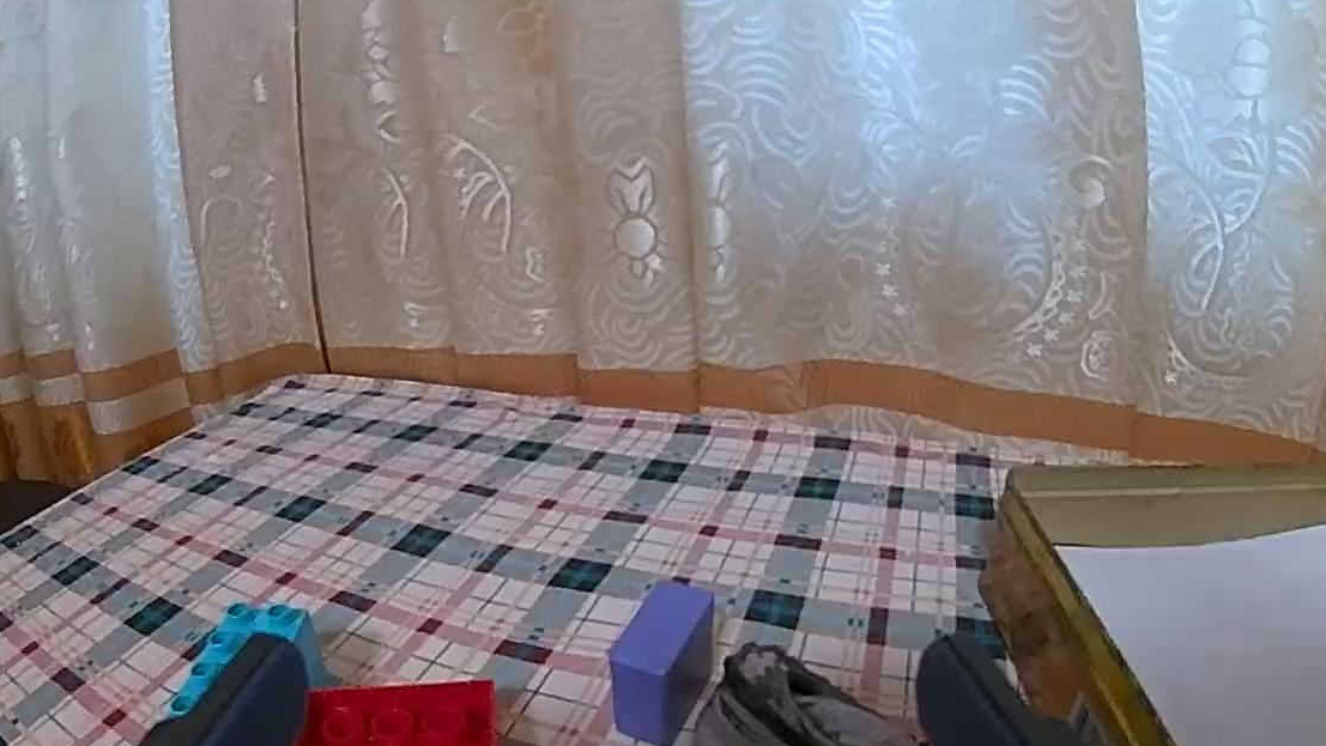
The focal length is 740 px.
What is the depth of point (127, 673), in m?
0.24
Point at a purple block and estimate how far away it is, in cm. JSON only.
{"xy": [660, 657], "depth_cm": 20.3}
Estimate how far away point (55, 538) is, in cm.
33.5
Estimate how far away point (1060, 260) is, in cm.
34.7
